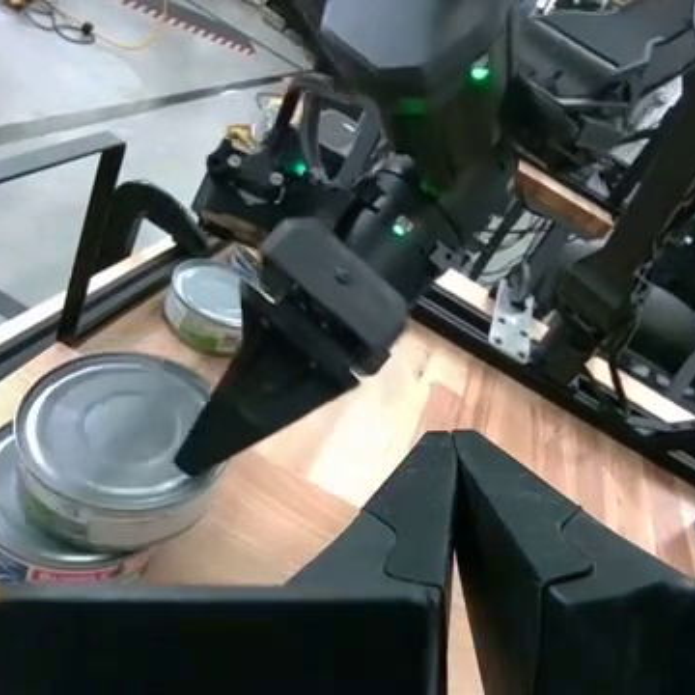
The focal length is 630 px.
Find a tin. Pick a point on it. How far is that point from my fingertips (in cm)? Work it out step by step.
Where the fingertips would meet: at (457, 462), depth ~ 11.0 cm
Tin: at (111, 408), depth ~ 26.1 cm
Ahead = object depth - fingertip depth = 26.1 - 11.0 = 15.1 cm
Right of the fingertips ~ -13.1 cm
Down from the fingertips ~ 0.4 cm
Total distance = sqrt(ahead**2 + right**2 + down**2) = sqrt(15.1**2 + (-13.1)**2 + 0.4**2) = 20.0 cm
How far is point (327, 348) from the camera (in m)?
0.234
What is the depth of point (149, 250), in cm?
54.6
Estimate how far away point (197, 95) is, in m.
3.359
